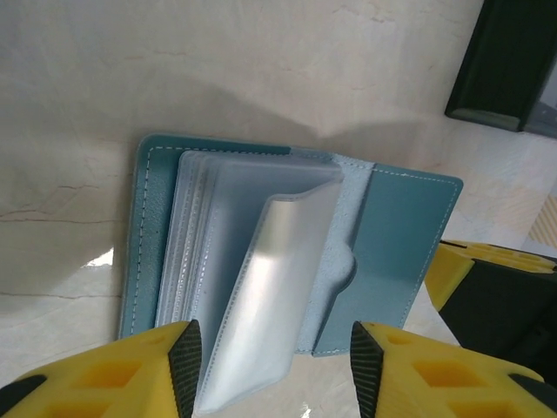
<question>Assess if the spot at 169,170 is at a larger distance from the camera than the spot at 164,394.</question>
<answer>yes</answer>
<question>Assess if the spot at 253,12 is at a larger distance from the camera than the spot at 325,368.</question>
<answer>no</answer>
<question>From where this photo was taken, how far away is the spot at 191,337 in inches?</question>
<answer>approx. 3 in</answer>
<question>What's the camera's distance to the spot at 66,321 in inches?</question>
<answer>approx. 4 in</answer>
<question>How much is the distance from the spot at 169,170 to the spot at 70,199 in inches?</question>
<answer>approx. 1 in</answer>
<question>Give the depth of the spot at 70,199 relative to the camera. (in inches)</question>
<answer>approx. 4 in</answer>
